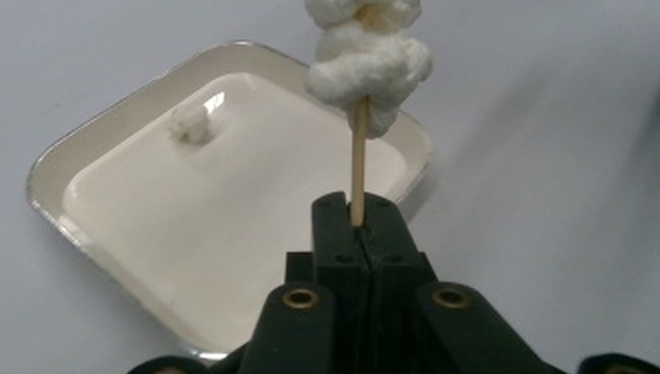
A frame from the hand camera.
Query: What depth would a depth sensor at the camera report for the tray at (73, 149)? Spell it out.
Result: twenty-one centimetres
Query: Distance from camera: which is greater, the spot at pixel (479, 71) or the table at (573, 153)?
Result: the spot at pixel (479, 71)
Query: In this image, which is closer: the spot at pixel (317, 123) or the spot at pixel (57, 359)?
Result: the spot at pixel (57, 359)
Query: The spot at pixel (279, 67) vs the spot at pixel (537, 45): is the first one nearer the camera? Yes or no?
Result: yes
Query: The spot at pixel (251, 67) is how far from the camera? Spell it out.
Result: twenty-six centimetres
